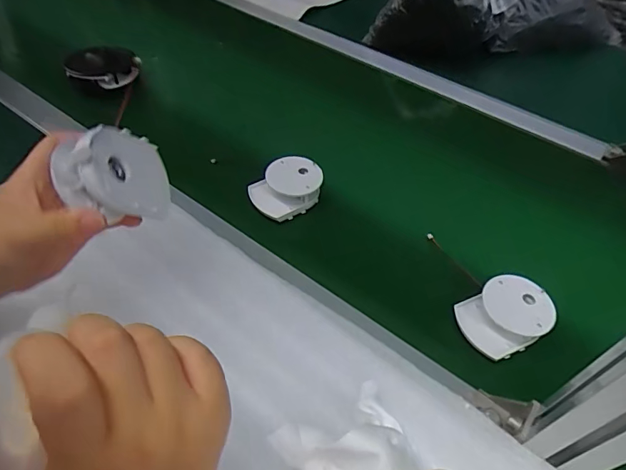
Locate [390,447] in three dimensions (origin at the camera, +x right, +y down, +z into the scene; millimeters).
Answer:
(51, 141, 293)

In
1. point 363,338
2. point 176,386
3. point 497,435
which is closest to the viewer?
point 176,386

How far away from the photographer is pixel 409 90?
790mm

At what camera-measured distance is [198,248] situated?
443 mm

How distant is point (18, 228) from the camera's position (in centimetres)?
30.2

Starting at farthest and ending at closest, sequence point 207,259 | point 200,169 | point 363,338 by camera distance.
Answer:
1. point 200,169
2. point 207,259
3. point 363,338

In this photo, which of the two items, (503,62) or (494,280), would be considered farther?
(503,62)

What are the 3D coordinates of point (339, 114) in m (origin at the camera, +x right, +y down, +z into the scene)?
(0.058, -0.264, 0.968)

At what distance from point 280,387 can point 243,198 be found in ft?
0.878

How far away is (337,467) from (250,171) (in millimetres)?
360

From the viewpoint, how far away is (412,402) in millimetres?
341

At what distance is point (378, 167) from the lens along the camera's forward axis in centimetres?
111.2

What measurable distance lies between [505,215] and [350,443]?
697mm

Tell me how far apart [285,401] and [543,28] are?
75.4 cm

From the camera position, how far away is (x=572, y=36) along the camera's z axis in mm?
781

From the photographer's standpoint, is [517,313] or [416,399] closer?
[416,399]

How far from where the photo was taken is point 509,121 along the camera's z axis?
0.643 metres

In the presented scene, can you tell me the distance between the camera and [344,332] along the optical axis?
39.5cm

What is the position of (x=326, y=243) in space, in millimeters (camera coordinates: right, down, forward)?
(16, 9, 513)

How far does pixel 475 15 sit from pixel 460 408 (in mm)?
593

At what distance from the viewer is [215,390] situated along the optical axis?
0.697 ft

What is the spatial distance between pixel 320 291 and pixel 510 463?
20.6cm

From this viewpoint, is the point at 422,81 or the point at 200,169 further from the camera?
the point at 422,81
